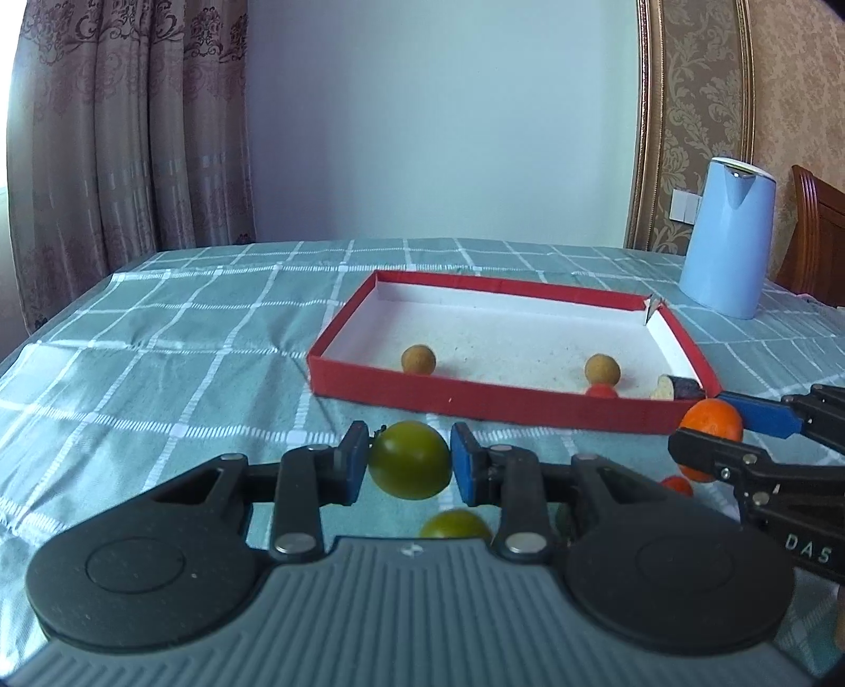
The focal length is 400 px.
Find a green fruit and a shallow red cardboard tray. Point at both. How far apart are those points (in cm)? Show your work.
Green fruit: at (410, 460), depth ≈ 13.8 cm
Shallow red cardboard tray: at (476, 399), depth ≈ 25.3 cm
Difference across the image ≈ 4.3 cm
Depth difference = 25.3 − 13.8 = 11.5 cm
Total distance = √(difference across the image² + depth difference²) = √(4.3² + 11.5²) = 12.3 cm
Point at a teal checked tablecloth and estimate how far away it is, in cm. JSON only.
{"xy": [185, 344], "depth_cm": 34.0}
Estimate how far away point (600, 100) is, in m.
0.90
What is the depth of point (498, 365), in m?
0.32
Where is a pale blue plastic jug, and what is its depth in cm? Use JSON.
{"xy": [726, 238], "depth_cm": 42.7}
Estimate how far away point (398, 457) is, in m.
0.14
